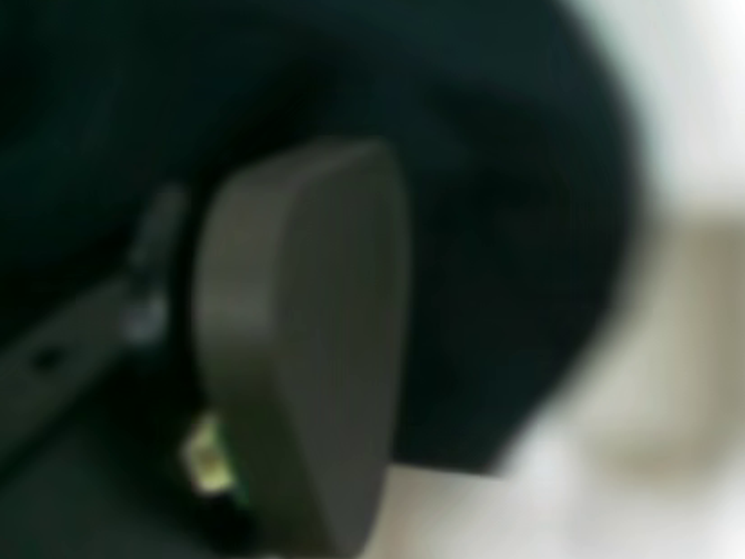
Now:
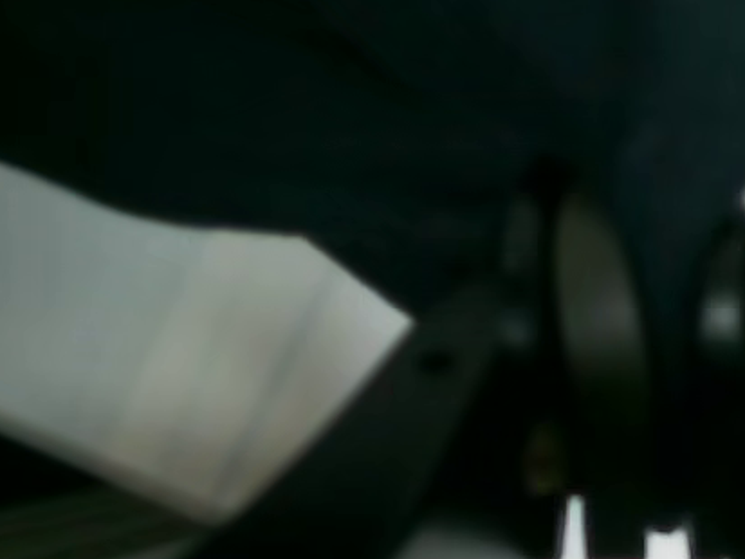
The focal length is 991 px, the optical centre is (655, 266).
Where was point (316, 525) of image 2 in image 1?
on the gripper
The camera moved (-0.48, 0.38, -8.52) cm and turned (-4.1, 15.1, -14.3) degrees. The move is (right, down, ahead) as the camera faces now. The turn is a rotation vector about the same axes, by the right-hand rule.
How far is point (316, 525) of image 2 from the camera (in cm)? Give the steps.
Same point in image 1: it moves with the camera, so can't triangulate
Depth by eye ≈ 6.6 cm
